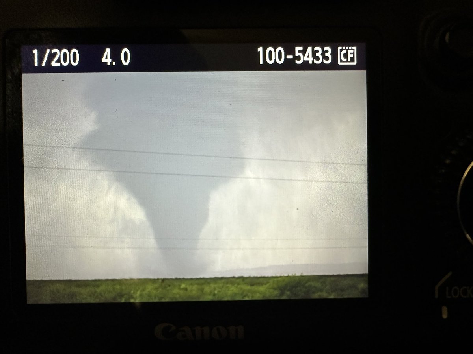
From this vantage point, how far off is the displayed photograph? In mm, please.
133
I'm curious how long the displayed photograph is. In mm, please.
61
